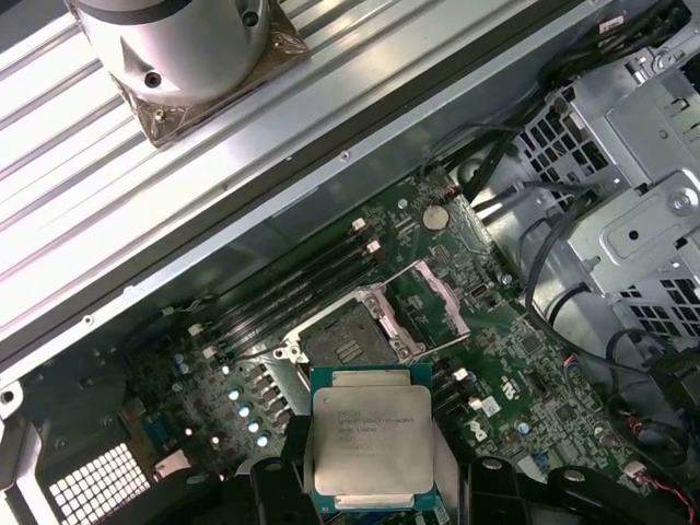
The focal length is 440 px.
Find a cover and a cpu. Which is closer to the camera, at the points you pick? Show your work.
Cover: pixel (447, 299), depth ≈ 28.7 cm
Cpu: pixel (371, 448), depth ≈ 15.3 cm
Compare the depths: 15.3 < 28.7
Closer to the camera: cpu
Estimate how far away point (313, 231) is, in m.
0.338
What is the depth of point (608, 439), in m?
0.328
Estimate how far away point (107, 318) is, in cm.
19.6
